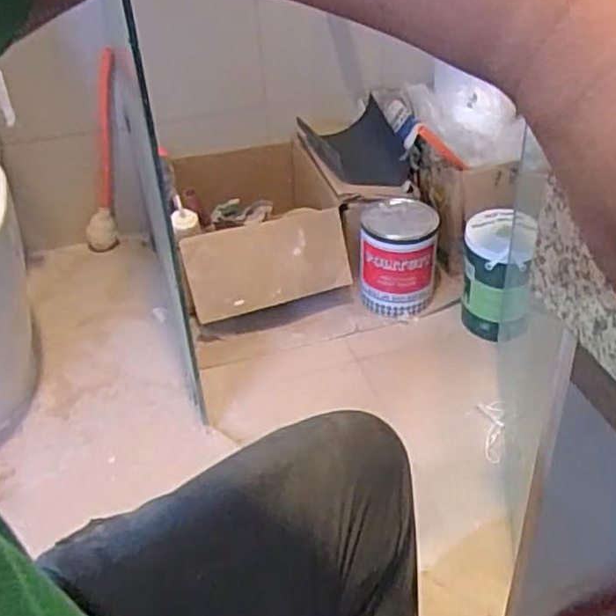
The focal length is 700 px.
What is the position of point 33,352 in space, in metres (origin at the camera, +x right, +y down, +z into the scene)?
(-0.519, 0.080, 1.444)

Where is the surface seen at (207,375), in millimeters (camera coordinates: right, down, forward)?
(-193, 129, 1440)

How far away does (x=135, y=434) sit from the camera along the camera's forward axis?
1340 millimetres

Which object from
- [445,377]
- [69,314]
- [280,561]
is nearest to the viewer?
[280,561]

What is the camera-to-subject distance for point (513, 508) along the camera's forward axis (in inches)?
44.39

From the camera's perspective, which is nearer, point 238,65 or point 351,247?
point 351,247

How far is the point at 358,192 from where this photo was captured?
1.586m

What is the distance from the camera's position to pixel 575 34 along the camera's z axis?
0.167 meters

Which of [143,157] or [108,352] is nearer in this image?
[108,352]

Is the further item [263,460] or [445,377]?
[445,377]

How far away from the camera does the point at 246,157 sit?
1784 millimetres

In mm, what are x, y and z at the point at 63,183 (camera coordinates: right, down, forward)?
(-575, -303, 1752)

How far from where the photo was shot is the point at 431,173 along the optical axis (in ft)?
5.080

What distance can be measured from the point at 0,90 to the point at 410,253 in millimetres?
821

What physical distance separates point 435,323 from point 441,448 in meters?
0.348

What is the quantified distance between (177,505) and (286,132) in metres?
1.309

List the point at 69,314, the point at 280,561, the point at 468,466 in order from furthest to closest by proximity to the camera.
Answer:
the point at 69,314 > the point at 468,466 > the point at 280,561

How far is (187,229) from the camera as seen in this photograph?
147.9 cm

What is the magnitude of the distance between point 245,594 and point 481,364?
0.982 m

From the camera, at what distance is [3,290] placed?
1.427 meters

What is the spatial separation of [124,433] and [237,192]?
0.682 m

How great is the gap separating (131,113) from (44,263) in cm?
42.0

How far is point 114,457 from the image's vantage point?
1.296 meters
